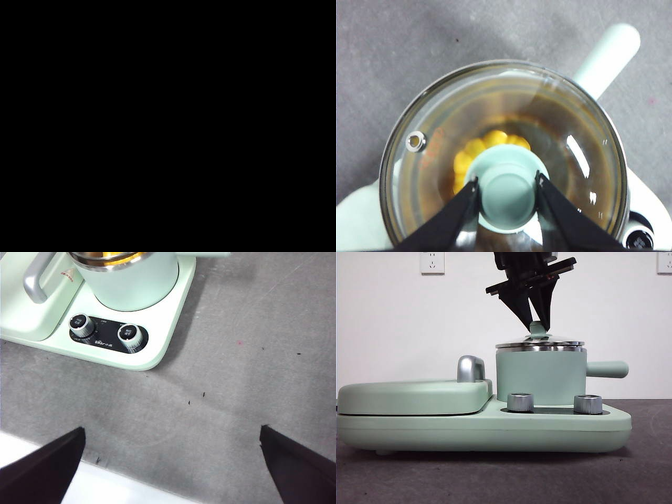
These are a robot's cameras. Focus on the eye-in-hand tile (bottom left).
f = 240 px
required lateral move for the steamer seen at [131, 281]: Left.
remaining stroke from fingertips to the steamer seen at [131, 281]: 10 inches.
